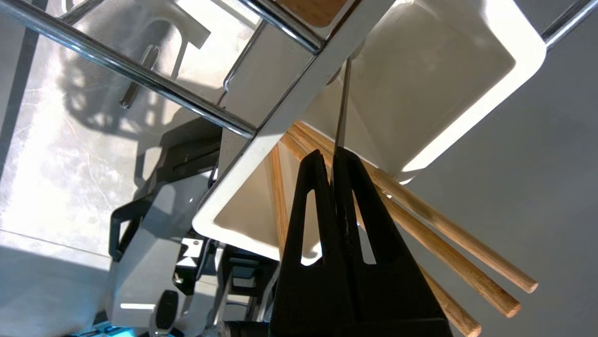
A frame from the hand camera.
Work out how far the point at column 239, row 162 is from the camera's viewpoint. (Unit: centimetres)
14.5 cm.
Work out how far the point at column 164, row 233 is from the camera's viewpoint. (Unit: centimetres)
64.5 cm.
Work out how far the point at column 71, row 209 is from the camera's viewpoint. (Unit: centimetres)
89.9 cm.
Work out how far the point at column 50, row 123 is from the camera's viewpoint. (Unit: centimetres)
74.1 cm.
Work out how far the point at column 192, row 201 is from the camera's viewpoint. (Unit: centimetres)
60.1 cm.
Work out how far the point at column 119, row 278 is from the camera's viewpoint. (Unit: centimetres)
72.4 cm.
